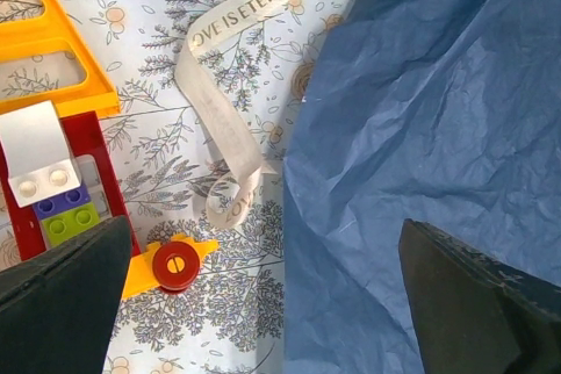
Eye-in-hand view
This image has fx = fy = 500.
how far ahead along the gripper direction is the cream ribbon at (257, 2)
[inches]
10.5 inches.
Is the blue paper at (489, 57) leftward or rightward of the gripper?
Right.
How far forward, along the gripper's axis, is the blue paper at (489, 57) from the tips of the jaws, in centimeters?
24.8 centimeters.
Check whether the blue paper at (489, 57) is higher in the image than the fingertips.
Yes.
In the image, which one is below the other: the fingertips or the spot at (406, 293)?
The spot at (406, 293).
